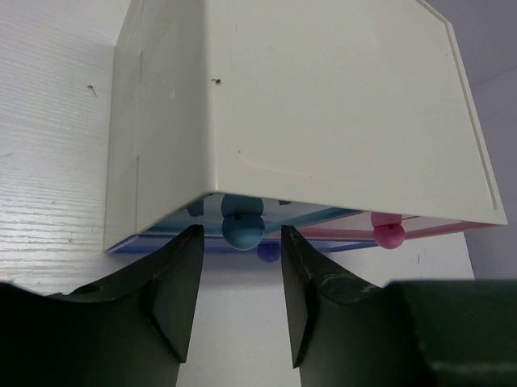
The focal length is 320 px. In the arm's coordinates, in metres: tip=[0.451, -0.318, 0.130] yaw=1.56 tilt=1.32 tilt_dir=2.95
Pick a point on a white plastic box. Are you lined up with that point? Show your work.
White plastic box: pixel (329, 108)
Going straight down, the gripper lands at: (241, 232)
Gap right in the picture: about 0.011 m
Gap up in the picture: about 0.046 m
Picture right, in the arm's axes = (cos(yaw), sin(yaw)) = (cos(1.56), sin(1.56)) = (0.011, 1.000)
Picture up, in the arm's axes = (-sin(yaw), cos(yaw)) = (-1.000, 0.011)
Move = gap right * picture right + gap up * picture up = 0.011 * (0.011, 1.000) + 0.046 * (-1.000, 0.011) = (-0.046, 0.012) m
New position = tip + move = (0.451, -0.318) + (-0.046, 0.012) = (0.405, -0.306) m
Distance to move = sqrt((-0.046)^2 + 0.012^2) = 0.048 m
Lined up (within 0.02 m)? 0.048 >= 0.02, so no
